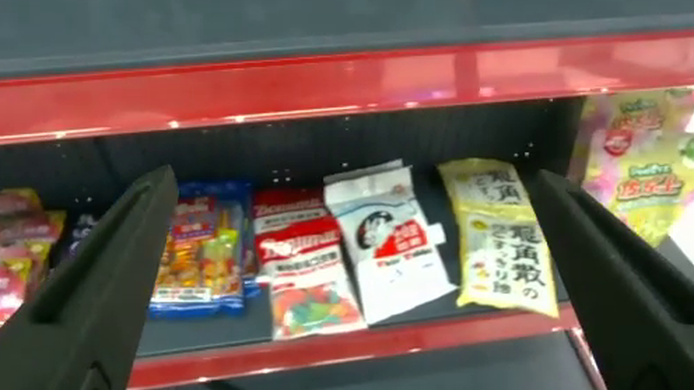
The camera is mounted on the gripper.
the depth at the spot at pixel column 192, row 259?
25.2 in.
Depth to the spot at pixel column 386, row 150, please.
30.7 in.
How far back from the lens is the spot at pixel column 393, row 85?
12.5 in.
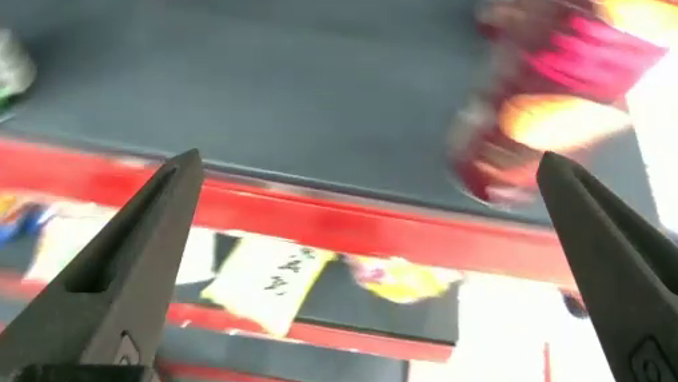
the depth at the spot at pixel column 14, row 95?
11.2 in.
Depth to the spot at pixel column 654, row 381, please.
3.1 in.
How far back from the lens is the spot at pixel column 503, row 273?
11.4 in.
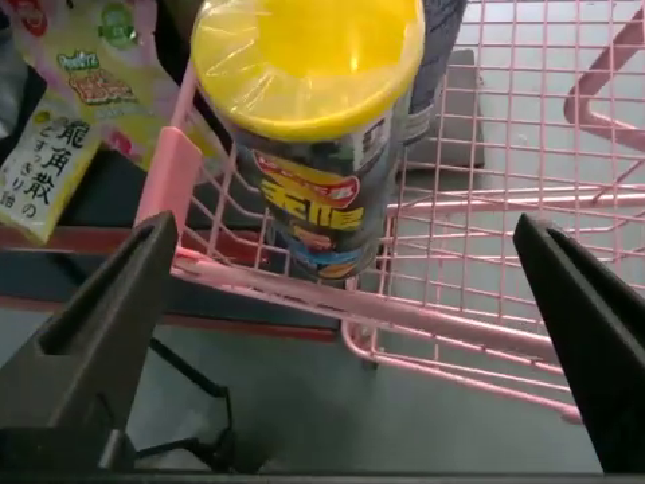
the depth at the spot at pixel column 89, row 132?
20.4 in.
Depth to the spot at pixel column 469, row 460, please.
31.6 in.
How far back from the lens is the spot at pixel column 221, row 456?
31.7 in.
